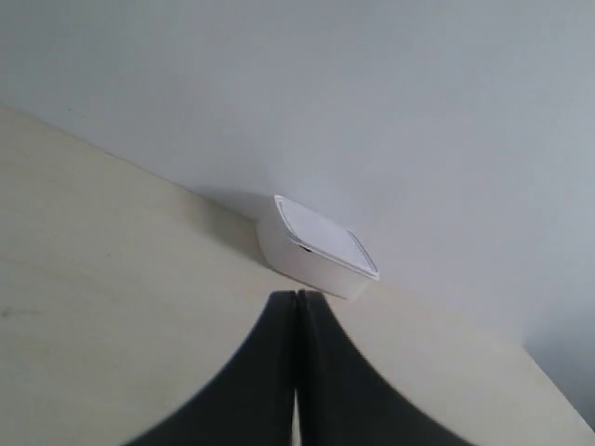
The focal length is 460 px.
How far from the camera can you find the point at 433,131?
71.9cm

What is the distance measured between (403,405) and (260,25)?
0.58 meters

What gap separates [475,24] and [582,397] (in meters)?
1.12

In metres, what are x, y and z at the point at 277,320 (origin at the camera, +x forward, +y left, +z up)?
(0.097, 0.004, -0.025)

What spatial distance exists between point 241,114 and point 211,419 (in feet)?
1.98

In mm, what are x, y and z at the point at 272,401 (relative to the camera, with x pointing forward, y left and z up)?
(69, 3, -30)

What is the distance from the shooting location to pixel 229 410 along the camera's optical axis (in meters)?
0.07

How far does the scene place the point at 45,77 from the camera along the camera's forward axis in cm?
56.6

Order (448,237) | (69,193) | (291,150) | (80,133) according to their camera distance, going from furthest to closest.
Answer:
(448,237) → (291,150) → (80,133) → (69,193)

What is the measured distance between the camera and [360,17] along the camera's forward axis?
1.984 feet

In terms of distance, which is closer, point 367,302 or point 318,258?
point 318,258

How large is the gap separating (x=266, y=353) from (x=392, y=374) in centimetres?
57.7

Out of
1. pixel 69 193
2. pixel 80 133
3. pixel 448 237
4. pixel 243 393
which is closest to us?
pixel 243 393

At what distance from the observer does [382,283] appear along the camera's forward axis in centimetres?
86.4

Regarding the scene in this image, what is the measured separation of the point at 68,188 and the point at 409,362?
0.51 meters

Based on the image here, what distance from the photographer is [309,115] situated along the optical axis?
66.4 cm

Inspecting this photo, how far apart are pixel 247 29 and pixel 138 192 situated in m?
0.25

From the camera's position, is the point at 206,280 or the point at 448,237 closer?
the point at 206,280

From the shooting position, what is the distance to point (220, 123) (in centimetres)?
64.3

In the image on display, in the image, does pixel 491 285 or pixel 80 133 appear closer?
pixel 80 133

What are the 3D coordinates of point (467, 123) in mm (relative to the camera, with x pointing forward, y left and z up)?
(723, -269, 125)

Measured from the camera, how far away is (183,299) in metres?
0.47

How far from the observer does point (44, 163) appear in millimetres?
524
